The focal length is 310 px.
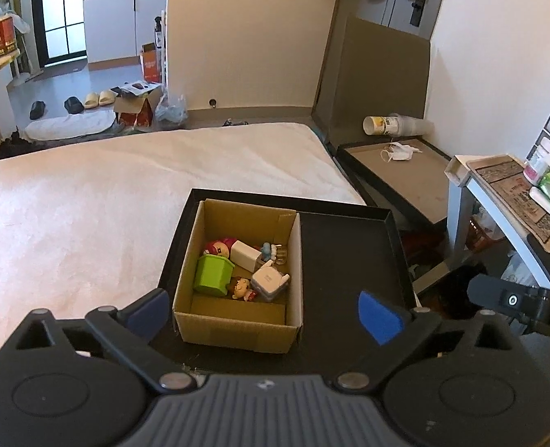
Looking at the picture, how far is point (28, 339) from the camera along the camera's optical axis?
64mm

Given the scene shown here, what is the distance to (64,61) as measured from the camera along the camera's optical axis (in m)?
2.22

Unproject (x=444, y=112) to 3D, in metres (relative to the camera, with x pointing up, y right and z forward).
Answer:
(0.371, 0.574, 0.859)

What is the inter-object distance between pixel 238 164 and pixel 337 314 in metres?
0.39

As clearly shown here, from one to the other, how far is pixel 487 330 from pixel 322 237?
462 millimetres

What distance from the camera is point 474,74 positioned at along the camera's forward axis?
2.292 ft

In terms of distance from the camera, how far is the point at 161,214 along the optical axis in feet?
1.75

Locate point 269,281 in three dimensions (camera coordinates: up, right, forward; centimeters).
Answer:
(-7.8, -0.7, 40.6)

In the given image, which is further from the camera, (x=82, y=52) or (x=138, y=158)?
(x=82, y=52)

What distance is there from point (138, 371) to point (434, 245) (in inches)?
35.37

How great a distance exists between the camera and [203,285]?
388 mm

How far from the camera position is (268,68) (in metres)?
1.52

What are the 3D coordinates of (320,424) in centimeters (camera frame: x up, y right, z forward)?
(-3.7, 0.9, 4.7)

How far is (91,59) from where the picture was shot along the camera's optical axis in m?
2.01

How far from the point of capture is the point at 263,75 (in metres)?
1.54

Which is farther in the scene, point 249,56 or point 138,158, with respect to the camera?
point 249,56

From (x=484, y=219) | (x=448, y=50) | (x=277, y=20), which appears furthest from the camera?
(x=277, y=20)

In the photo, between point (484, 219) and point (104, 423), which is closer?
point (104, 423)

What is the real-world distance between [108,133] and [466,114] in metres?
1.64

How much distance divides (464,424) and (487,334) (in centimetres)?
4.8

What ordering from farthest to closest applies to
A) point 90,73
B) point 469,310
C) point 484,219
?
point 90,73, point 469,310, point 484,219

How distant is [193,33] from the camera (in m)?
1.25

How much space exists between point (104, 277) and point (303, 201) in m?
0.37
